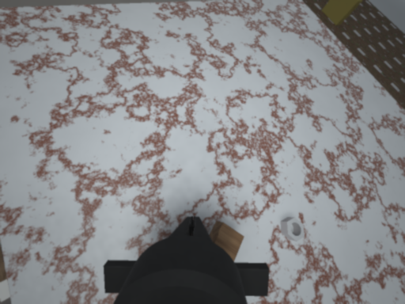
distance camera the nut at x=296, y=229 That's 0.216 m.
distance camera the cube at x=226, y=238 That's 0.169 m.
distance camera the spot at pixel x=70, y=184 That's 0.179 m.
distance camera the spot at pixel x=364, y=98 That's 0.379 m.
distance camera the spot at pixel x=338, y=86 That's 0.371 m.
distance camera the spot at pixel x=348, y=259 That's 0.223 m.
